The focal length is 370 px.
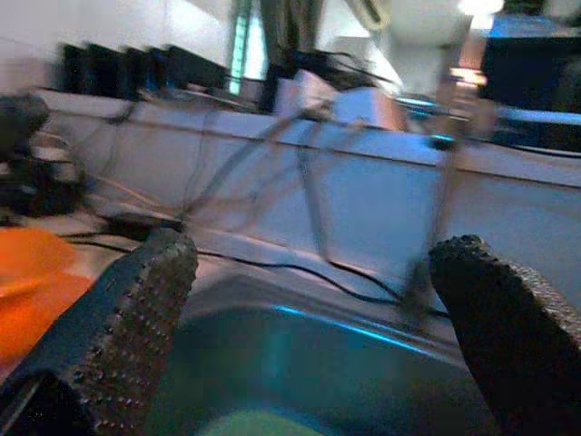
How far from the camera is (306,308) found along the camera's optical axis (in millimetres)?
477

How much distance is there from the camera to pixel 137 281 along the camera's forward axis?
0.227 feet

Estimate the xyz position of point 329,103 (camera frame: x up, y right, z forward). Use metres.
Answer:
(0.159, 0.054, 0.523)

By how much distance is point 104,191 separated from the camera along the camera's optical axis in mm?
739

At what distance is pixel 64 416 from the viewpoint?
5.2 cm

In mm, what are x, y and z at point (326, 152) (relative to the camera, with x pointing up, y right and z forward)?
(86, 49, 507)

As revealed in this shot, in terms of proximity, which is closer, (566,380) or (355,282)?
(566,380)

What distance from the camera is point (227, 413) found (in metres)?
0.471

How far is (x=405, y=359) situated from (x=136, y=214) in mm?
519

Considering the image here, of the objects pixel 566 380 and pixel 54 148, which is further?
pixel 54 148

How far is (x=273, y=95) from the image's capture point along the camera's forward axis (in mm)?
608

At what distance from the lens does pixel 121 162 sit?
0.708m

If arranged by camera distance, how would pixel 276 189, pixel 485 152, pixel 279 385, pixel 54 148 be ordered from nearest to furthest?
1. pixel 485 152
2. pixel 279 385
3. pixel 276 189
4. pixel 54 148

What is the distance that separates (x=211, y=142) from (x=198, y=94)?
0.080 metres

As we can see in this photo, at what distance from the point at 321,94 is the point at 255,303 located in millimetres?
318

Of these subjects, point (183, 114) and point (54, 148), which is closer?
point (183, 114)

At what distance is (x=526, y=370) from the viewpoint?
0.068 meters

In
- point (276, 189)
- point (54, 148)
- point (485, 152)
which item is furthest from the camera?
point (54, 148)

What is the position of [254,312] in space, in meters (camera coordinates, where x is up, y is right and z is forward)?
(-0.127, -0.048, 0.475)

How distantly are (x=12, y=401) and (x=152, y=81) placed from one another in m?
0.772

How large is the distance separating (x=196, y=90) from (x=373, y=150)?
435 mm

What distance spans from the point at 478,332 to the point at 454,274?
0.014m

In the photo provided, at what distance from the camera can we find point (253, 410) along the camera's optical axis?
47.9 cm
